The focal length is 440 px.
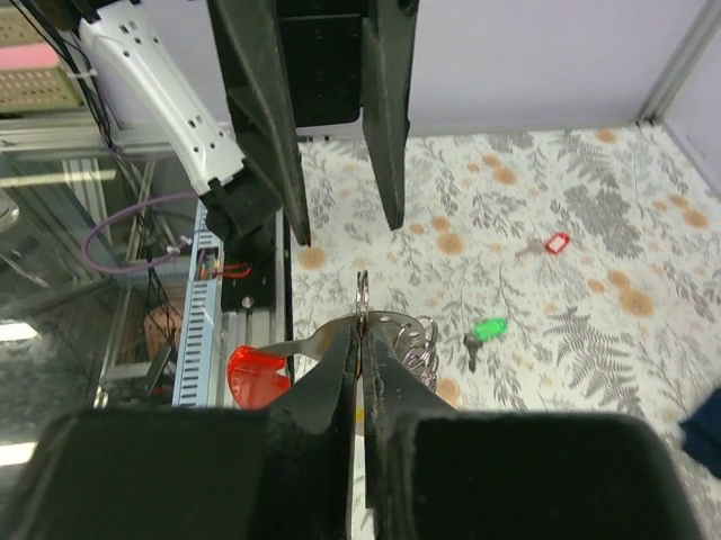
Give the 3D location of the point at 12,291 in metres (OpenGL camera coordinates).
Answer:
(-0.469, -0.022, -0.581)

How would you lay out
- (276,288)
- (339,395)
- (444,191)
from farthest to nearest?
1. (444,191)
2. (276,288)
3. (339,395)

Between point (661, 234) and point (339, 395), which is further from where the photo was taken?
point (661, 234)

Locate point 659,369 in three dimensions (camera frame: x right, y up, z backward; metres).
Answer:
(0.368, -0.118, -0.544)

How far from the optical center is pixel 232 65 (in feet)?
0.581

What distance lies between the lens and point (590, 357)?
551 millimetres

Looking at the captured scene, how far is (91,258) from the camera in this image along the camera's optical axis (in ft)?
2.015

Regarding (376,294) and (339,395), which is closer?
(339,395)

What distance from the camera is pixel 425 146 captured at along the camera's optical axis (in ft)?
2.521

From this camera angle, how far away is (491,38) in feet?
2.367

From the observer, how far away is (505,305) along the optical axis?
1.935ft

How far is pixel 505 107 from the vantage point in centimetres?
83.4

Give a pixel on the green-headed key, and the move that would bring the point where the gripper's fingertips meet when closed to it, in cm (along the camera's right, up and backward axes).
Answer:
(486, 332), offset (15.5, -5.5, -41.2)

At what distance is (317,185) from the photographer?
0.706m

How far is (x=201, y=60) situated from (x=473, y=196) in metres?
0.485

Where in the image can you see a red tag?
(255,377)

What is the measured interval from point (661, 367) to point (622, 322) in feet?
0.229

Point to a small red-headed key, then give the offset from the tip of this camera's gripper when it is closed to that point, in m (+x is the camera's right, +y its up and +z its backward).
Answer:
[555, 242], offset (0.285, 0.067, -0.504)

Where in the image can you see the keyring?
(408,330)

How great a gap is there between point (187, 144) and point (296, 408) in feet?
1.504

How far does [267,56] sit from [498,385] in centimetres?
47.0
